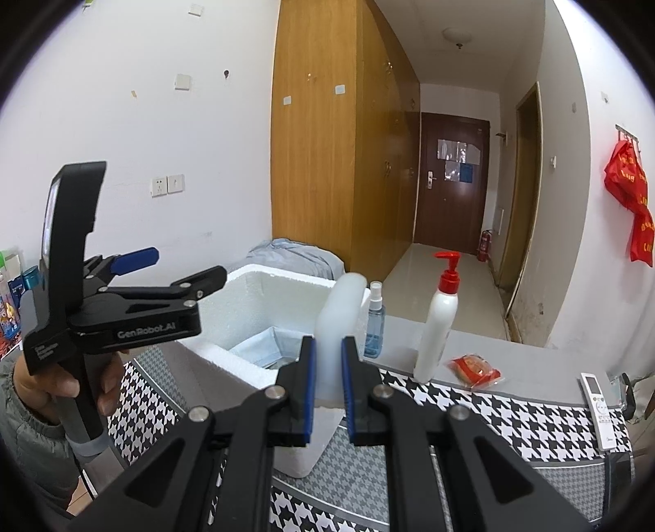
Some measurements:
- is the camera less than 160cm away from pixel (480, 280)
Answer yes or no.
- No.
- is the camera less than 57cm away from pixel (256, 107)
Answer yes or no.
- No.
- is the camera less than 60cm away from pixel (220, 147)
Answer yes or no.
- No.
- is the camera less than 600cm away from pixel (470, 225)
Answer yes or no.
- Yes.
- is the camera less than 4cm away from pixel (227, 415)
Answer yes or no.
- No.
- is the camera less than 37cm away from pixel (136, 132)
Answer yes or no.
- No.
